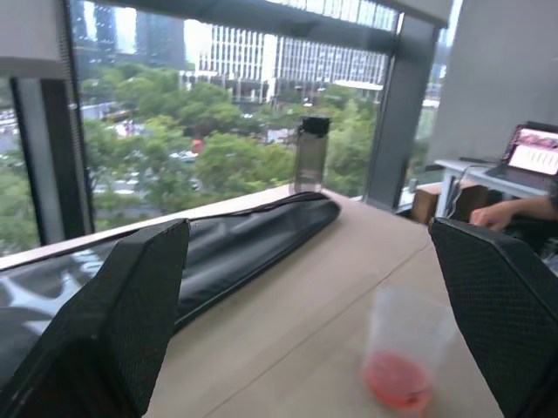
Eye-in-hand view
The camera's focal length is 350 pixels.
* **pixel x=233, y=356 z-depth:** 0.355 meters
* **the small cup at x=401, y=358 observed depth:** 0.311 meters
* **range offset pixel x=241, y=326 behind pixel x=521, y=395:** 0.332 meters
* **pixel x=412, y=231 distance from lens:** 0.700 meters
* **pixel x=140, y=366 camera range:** 0.069 meters
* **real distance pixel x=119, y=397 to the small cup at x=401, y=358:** 0.303 meters
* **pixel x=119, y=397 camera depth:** 0.063 meters
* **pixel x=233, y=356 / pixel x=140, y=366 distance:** 0.312 meters
